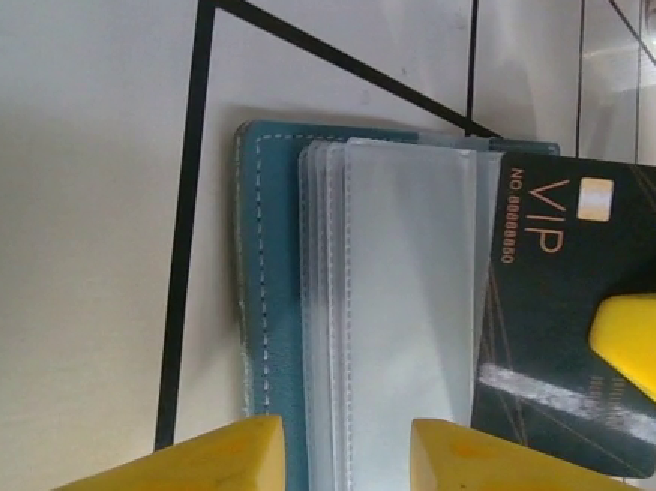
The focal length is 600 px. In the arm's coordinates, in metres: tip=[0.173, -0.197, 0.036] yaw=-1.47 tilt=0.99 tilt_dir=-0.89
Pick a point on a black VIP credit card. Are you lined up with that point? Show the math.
Black VIP credit card: pixel (578, 302)
Spot straight below the gripper: (227, 413)
Gap right in the picture ≈ 0.089 m
Gap up in the picture ≈ 0.016 m
Picture right, in the arm's axes = (cos(yaw), sin(yaw)) = (cos(-1.47), sin(-1.47)) = (0.101, -0.995)
Picture up, in the arm's axes = (-sin(yaw), cos(yaw)) = (0.995, 0.101)
Move = gap right · picture right + gap up · picture up = 0.089 · (0.101, -0.995) + 0.016 · (0.995, 0.101) = (0.025, -0.087) m
Goal = tip + move = (0.173, -0.197) + (0.025, -0.087) = (0.198, -0.284) m
Distance to move = √(0.025² + (-0.087)²) = 0.091 m
Lined up (within 0.02 m)? 0.091 ≥ 0.02, so no
